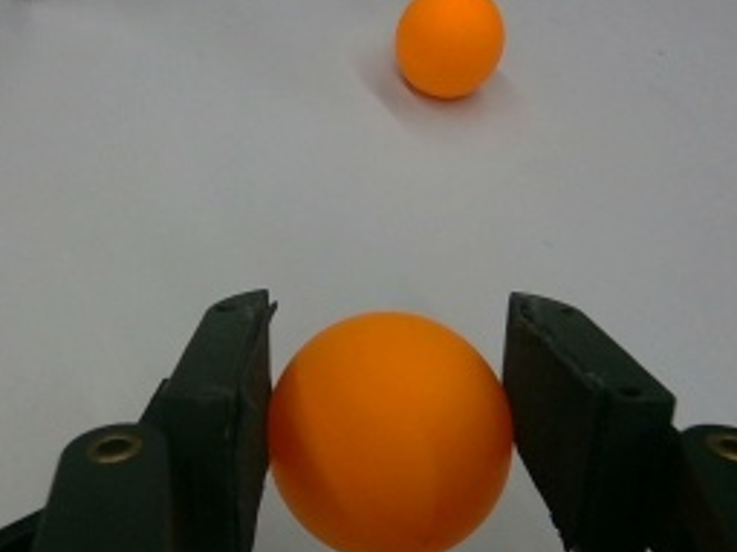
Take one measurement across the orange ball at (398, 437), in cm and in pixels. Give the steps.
True size ≈ 3.3 cm
Opposite edges: (270, 437), (510, 437)
Size in pixels = 510 − 270 = 240 px
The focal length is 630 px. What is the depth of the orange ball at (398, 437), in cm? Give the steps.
Distance = focal length × true size / size in pixels = 630 × 3.3 / 240 = 8.7 cm
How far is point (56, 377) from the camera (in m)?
0.166
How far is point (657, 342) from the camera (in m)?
0.197
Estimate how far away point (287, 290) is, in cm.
18.9
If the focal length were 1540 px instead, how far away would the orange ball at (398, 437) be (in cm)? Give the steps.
Distance = focal length × true size / size in pixels = 1540 × 3.3 / 240 = 21.2 cm
